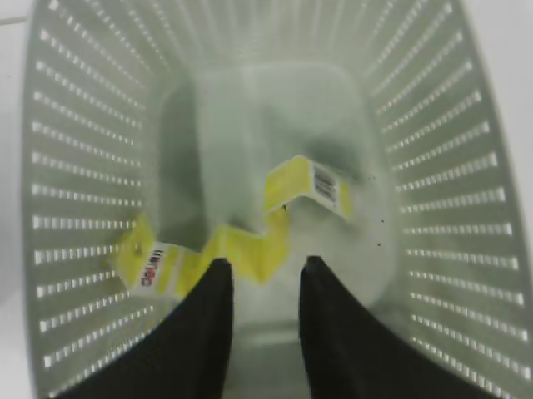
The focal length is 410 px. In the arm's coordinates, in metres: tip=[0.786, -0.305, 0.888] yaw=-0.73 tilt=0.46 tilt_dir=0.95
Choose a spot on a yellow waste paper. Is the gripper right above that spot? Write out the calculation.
Yellow waste paper: pixel (242, 248)
Where the gripper would land: (269, 239)
Error right in the picture ≈ -0.013 m
Error up in the picture ≈ -0.004 m
Picture right, in the arm's axes = (cos(yaw), sin(yaw)) = (cos(-0.73), sin(-0.73)) = (0.745, -0.667)
Picture up, in the arm's axes = (-sin(yaw), cos(yaw)) = (0.667, 0.745)
Move = error right × picture right + error up × picture up = -0.013 × (0.745, -0.667) + (-0.004) × (0.667, 0.745) = (-0.012, 0.006) m
Goal = tip + move = (0.786, -0.305) + (-0.012, 0.006) = (0.774, -0.299) m
Length of the move = √((-0.012)² + 0.006²) = 0.013 m
Lined up (within 0.02 m)? 0.013 < 0.02, so yes
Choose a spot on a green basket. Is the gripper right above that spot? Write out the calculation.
Green basket: pixel (83, 167)
Where the gripper would land: (269, 239)
Error right in the picture ≈ -0.080 m
Error up in the picture ≈ 0.035 m
Picture right, in the arm's axes = (cos(yaw), sin(yaw)) = (cos(-0.73), sin(-0.73)) = (0.745, -0.667)
Picture up, in the arm's axes = (-sin(yaw), cos(yaw)) = (0.667, 0.745)
Move = error right × picture right + error up × picture up = -0.080 × (0.745, -0.667) + 0.035 × (0.667, 0.745) = (-0.036, 0.079) m
Goal = tip + move = (0.786, -0.305) + (-0.036, 0.079) = (0.750, -0.226) m
Length of the move = √((-0.036)² + 0.079²) = 0.087 m
Lined up (within 0.02 m)? 0.087 ≥ 0.02, so no
